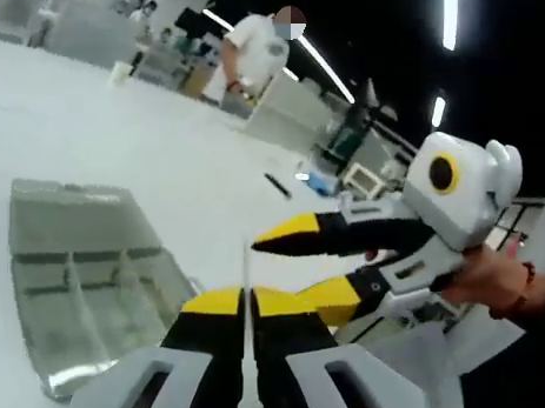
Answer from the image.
[request] How distant is point x=443, y=266 from point x=140, y=72?
a) 120.4 inches
b) 67.7 inches
[reply] a) 120.4 inches
[request] Would point x=140, y=72 be more than 68 inches from the camera in this shot?
a) Yes
b) No
[reply] a) Yes
[request] Please tell me whether point x=347, y=136 or point x=218, y=2 is farther from the camera.
a) point x=347, y=136
b) point x=218, y=2
[reply] b) point x=218, y=2
[request] How far does point x=420, y=205 lie from the point of view of this shot?
a) 3.5 inches
b) 6.6 inches
[reply] b) 6.6 inches
[request] What's the spatial distance between point x=347, y=136 and point x=420, y=205?
a) 54.8 inches
b) 109.1 inches
c) 77.3 inches
d) 38.9 inches
[reply] c) 77.3 inches
[request] Quick one: depth of point x=443, y=266?
a) 10.7 inches
b) 5.4 inches
[reply] b) 5.4 inches
[request] Ranking point x=147, y=125 and point x=100, y=142 by distance from the camera, which comes out farther?
a) point x=100, y=142
b) point x=147, y=125
[reply] b) point x=147, y=125
